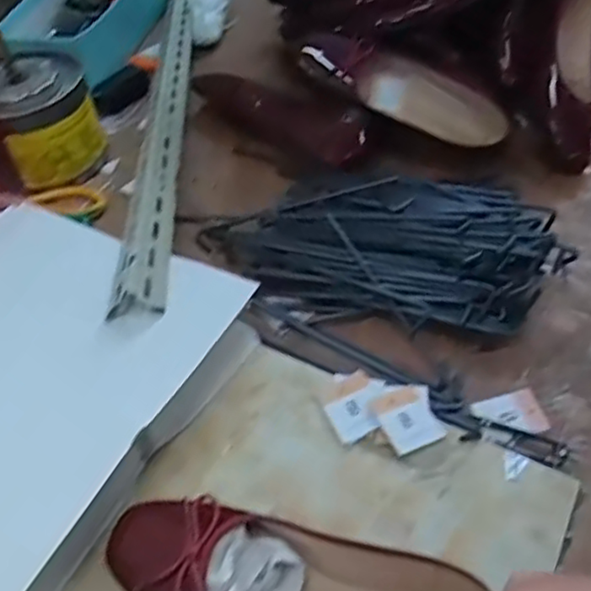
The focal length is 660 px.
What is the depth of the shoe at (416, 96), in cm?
76.1
